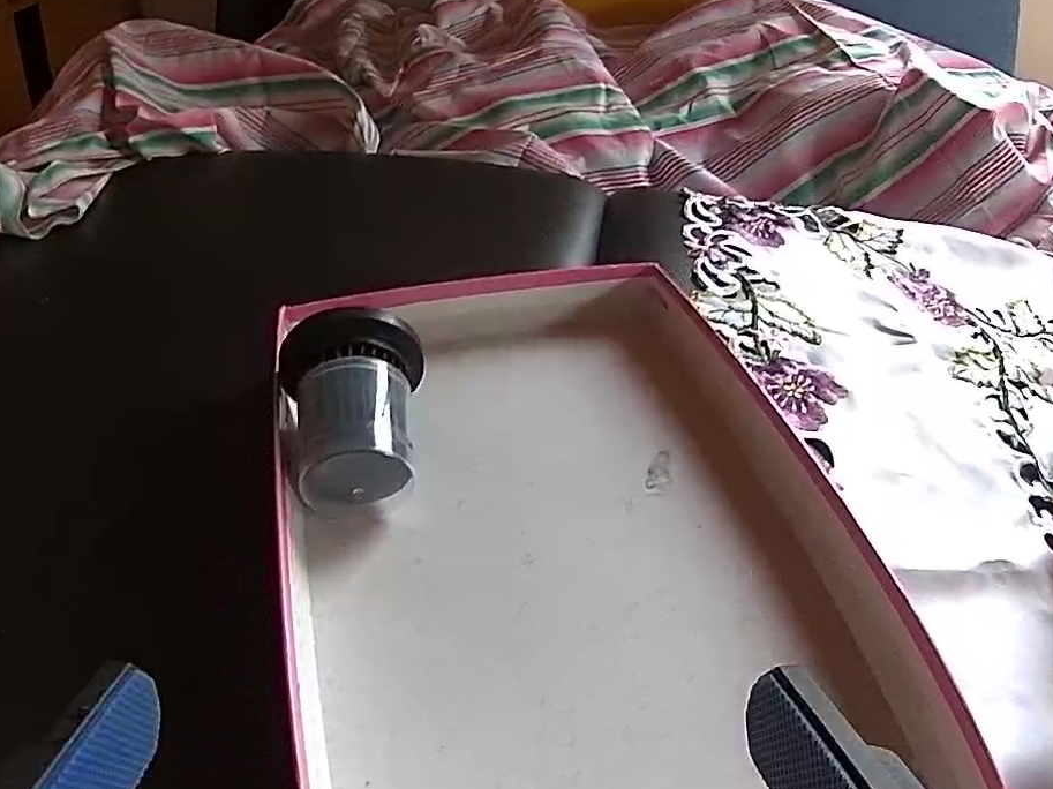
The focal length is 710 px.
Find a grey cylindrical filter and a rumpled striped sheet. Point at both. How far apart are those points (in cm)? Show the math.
Grey cylindrical filter: pixel (351, 408), depth: about 24.8 cm
Rumpled striped sheet: pixel (573, 103), depth: about 62.9 cm
Offset in the image plane: about 36.7 cm
Depth offset = 62.9 - 24.8 = 38.1 cm
Distance = sqrt(offset in the image plane^2 + depth offset^2) = sqrt(36.7^2 + 38.1^2) = 52.9 cm
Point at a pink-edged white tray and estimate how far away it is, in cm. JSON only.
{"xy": [611, 632], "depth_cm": 22.5}
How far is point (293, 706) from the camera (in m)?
0.177
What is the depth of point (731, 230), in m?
0.438
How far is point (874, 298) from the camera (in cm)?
39.2
